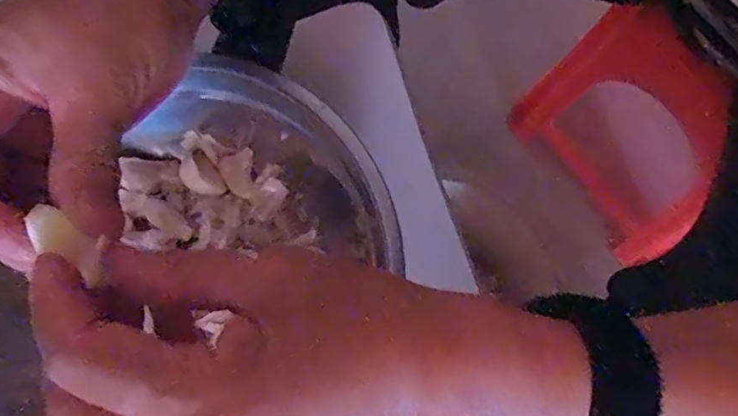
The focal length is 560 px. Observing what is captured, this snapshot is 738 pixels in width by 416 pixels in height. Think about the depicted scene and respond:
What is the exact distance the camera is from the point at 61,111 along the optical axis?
18.8 centimetres

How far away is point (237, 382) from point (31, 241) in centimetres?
8.4

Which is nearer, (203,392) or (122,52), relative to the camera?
(203,392)

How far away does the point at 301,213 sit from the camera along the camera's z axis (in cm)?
31.9

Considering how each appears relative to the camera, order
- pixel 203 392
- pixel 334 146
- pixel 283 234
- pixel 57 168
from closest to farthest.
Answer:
pixel 203 392
pixel 57 168
pixel 334 146
pixel 283 234

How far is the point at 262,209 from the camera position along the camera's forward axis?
0.320m

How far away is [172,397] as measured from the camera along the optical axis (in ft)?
0.453

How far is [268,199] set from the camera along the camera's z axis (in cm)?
32.0

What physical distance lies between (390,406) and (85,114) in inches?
5.56

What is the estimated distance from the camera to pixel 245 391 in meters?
0.142

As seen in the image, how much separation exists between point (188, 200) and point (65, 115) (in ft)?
0.462

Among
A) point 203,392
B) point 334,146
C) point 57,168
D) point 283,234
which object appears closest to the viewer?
point 203,392

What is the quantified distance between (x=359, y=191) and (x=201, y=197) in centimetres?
9.9

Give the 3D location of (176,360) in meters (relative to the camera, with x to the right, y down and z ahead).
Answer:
(-0.050, 0.039, 0.144)

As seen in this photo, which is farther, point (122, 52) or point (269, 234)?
point (269, 234)

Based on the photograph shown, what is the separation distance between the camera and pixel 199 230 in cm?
31.2

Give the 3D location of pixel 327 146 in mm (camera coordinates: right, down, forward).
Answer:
(-21, -32, 291)

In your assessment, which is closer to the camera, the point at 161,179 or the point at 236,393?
the point at 236,393

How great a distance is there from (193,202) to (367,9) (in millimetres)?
162

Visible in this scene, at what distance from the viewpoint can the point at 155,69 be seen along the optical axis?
0.204 metres

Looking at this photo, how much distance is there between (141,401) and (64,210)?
7.3 centimetres

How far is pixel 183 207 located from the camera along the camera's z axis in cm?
32.6

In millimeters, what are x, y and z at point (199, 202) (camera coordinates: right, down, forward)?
(-99, -3, 325)
